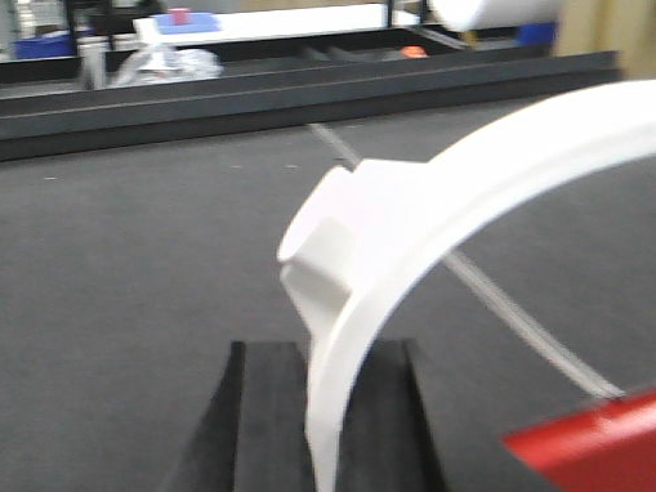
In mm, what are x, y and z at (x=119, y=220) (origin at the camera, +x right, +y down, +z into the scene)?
(-300, -36, 914)

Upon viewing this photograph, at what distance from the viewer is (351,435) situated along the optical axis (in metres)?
0.09

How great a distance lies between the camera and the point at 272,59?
70.03 inches

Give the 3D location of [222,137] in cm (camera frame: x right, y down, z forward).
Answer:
(-20.4, -21.0, 121.7)

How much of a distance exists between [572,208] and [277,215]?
0.42 m

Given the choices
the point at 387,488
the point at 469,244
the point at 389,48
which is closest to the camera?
the point at 387,488

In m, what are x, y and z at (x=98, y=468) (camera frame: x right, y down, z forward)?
(-0.189, 0.183, 0.537)

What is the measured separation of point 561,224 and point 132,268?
22.55 inches

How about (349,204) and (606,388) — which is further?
(606,388)

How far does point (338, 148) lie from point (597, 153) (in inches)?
41.46

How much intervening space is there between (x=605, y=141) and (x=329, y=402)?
0.06m

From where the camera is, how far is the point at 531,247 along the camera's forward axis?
0.82 metres

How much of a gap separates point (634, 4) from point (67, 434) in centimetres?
144.4

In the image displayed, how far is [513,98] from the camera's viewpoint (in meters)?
1.43

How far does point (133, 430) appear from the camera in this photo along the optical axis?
1.875ft

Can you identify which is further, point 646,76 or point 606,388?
point 646,76

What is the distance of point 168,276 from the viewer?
0.79 metres

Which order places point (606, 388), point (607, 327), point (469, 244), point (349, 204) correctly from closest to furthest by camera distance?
1. point (349, 204)
2. point (606, 388)
3. point (607, 327)
4. point (469, 244)

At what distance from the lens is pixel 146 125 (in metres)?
1.17

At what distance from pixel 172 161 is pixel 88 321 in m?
0.46

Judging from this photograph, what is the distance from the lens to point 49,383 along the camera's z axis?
0.62 metres

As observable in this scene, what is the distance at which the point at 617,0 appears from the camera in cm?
146.4
